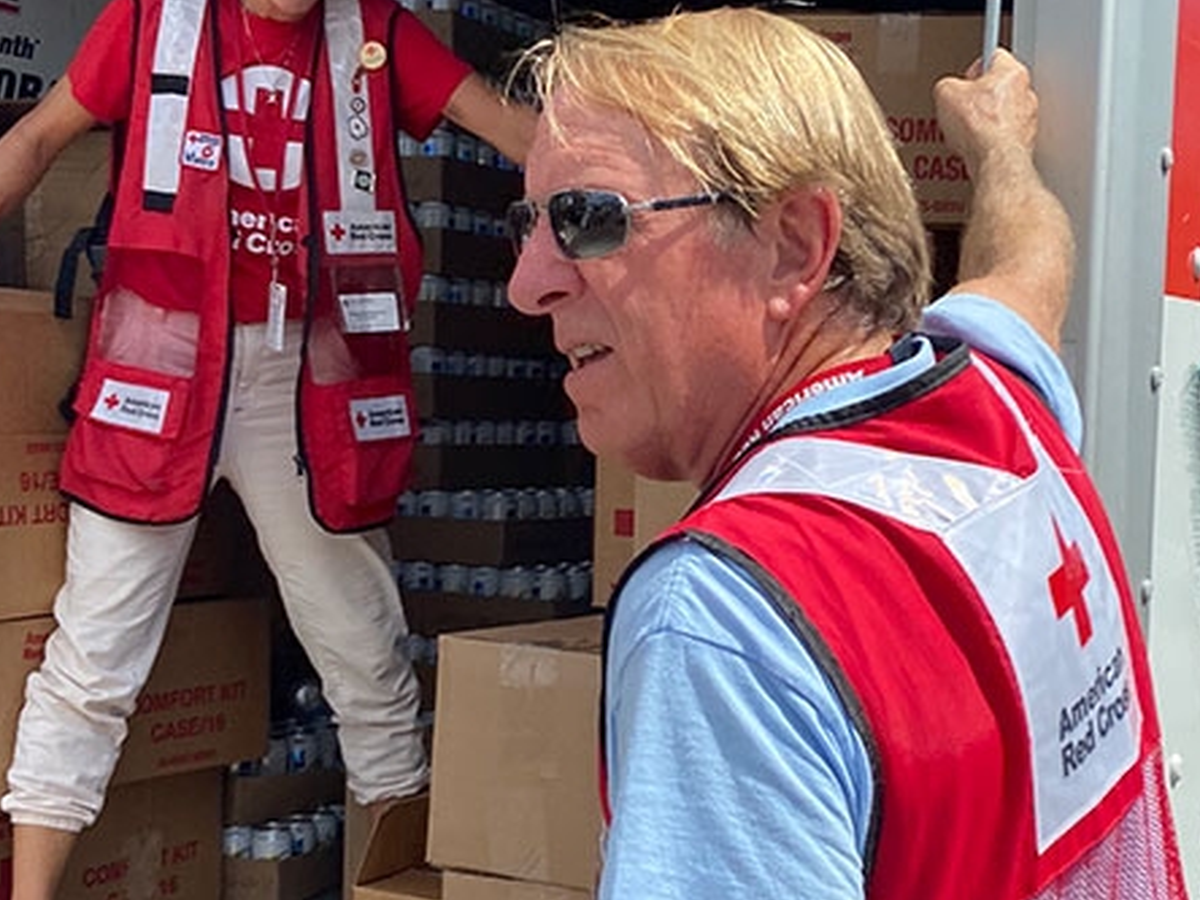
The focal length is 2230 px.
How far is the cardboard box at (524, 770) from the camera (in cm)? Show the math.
Edge pixels: (514, 626), (514, 880)
Physical size ≈ 32.0 cm
Size in the image = 880 − 626 = 254 px
Depth = focal length × physical size / size in the image = 2230 × 32.0 / 254 = 280.9 cm
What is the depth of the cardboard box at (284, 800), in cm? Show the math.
Edge pixels: (225, 801), (345, 791)
Physical size ≈ 21.6 cm
Size in the image = √((345 − 225)² + (801 − 791)²) = 120 px
Depth = focal length × physical size / size in the image = 2230 × 21.6 / 120 = 401.4 cm
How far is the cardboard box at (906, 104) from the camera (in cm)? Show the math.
Edge pixels: (926, 14), (926, 226)
Physical size ≈ 27.1 cm
Size in the image = 226 − 14 = 212 px
Depth = focal length × physical size / size in the image = 2230 × 27.1 / 212 = 285.1 cm
